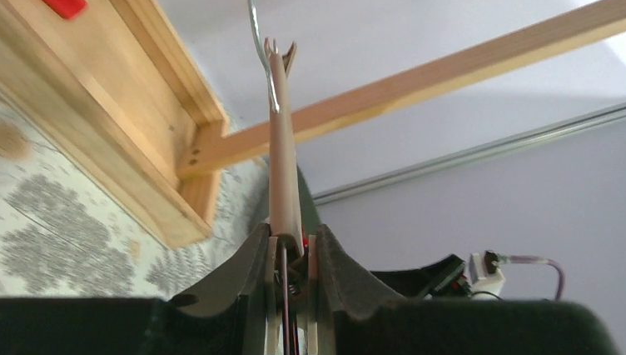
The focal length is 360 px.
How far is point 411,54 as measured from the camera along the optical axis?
2.298ft

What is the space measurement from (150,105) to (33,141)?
177mm

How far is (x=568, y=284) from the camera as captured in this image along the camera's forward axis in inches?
29.45

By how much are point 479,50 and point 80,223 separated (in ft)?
1.398

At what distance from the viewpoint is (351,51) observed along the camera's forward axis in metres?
0.678

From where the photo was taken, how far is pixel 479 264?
1.428 feet

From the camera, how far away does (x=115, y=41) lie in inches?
16.04

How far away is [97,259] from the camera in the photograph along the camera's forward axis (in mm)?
297

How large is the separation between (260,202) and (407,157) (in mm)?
446

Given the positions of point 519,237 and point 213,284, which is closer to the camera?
point 213,284

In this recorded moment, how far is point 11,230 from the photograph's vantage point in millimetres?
235

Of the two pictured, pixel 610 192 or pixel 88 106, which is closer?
pixel 88 106

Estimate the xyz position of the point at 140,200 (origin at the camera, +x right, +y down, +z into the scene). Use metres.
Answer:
(-0.166, 0.022, 0.337)

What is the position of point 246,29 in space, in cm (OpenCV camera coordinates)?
(-11.4, -25.4, 61.6)

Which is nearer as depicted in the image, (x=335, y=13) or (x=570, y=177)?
(x=335, y=13)

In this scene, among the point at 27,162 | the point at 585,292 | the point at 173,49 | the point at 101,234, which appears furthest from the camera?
the point at 585,292

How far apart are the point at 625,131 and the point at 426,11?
2.090ft

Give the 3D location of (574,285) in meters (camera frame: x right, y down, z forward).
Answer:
(0.538, 0.222, 0.745)

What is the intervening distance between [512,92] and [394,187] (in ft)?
1.177

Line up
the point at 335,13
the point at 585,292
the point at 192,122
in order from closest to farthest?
the point at 192,122 < the point at 335,13 < the point at 585,292

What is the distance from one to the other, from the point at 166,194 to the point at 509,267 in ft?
2.496

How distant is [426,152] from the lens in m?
0.958

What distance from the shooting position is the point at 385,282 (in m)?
0.403
